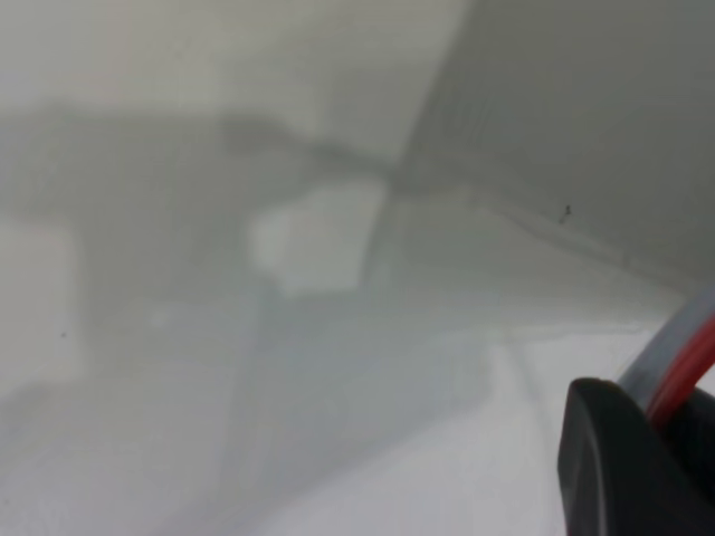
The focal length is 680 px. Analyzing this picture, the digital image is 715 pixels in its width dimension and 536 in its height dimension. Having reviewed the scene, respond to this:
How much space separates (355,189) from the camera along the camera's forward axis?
0.223m

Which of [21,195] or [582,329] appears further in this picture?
[582,329]

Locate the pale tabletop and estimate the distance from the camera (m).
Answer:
(223, 335), 0.217 m

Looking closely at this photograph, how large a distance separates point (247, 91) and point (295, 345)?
0.269ft

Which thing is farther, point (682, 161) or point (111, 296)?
point (682, 161)

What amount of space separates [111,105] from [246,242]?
55mm

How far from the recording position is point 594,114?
0.800 feet

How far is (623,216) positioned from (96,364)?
0.187 meters

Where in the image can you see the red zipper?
[687,381]

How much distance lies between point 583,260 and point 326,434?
0.111 metres

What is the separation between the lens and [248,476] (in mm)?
224

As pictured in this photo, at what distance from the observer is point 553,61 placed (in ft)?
0.779

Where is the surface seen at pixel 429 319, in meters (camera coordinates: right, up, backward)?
(0.022, -0.015, -0.235)

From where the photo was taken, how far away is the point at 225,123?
0.689 ft

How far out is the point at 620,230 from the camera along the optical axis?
25.3 cm

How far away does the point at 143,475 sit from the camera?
0.214 m

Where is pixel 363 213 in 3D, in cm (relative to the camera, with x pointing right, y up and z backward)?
(0.0, 2.1, -22.4)

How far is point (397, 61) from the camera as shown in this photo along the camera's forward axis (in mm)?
222
